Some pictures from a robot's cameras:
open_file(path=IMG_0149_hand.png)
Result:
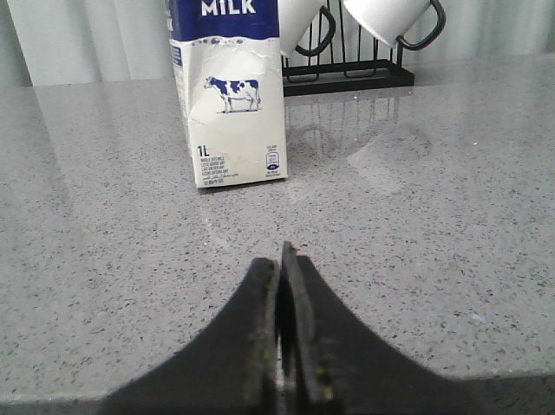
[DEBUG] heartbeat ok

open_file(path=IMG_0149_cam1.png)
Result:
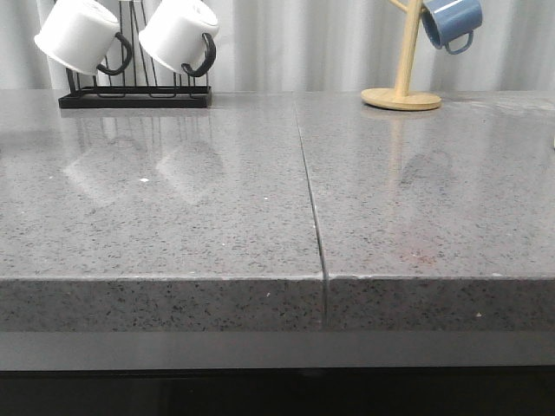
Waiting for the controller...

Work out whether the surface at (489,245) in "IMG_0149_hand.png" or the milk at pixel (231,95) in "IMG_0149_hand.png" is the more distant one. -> The farther one is the milk at pixel (231,95) in "IMG_0149_hand.png".
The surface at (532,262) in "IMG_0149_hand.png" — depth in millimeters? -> Around 233 millimeters.
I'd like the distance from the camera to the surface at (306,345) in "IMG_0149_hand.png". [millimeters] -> Depth: 74 millimeters.
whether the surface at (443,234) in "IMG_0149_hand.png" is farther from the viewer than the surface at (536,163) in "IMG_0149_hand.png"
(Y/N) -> N.
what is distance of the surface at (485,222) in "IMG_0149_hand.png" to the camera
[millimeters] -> It's about 273 millimeters away.
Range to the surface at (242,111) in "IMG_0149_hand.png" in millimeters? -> About 311 millimeters from the camera.
